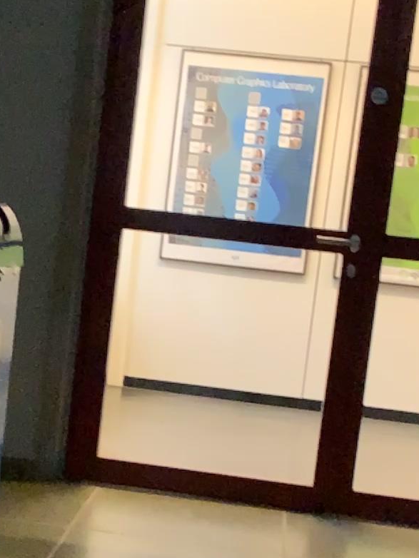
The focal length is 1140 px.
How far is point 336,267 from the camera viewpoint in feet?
14.4

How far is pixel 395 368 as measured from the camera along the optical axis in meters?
4.41

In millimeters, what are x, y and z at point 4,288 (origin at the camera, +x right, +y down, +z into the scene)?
(-501, 23, 2765)

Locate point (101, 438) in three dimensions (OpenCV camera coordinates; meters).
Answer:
(-0.43, 0.63, 4.44)

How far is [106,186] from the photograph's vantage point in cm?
438

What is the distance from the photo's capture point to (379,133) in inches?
171

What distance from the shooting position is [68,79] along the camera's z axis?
439cm

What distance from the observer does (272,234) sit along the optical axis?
175 inches

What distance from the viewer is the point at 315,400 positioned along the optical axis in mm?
4425

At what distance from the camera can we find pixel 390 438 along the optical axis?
4.40 meters

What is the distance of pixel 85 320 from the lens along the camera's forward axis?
14.3 feet
